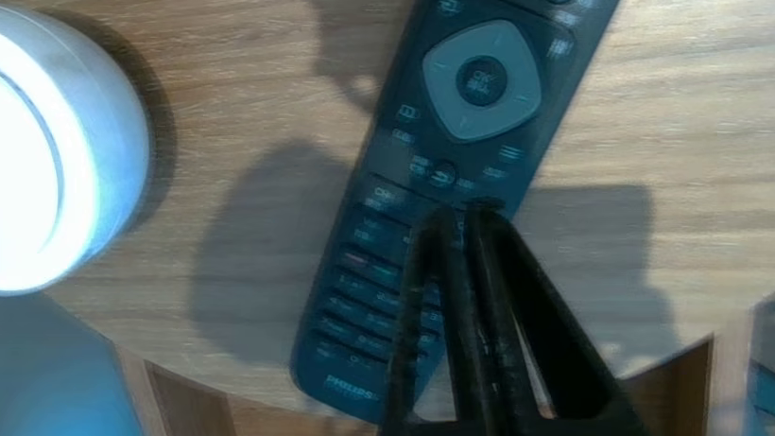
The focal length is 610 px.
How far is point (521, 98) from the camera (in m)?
0.166
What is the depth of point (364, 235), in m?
0.192
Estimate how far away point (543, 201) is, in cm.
19.5
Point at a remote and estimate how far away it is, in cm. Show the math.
Position in the image: (476, 78)
Edges: (384, 84), (541, 158)
Size in pixels = √((541 - 384)² + (158 - 84)²) = 174 px
Actual size ≈ 5.0 cm
Depth = focal length · actual size / size in pixels = 610 · 5.0 / 174 = 17.5 cm
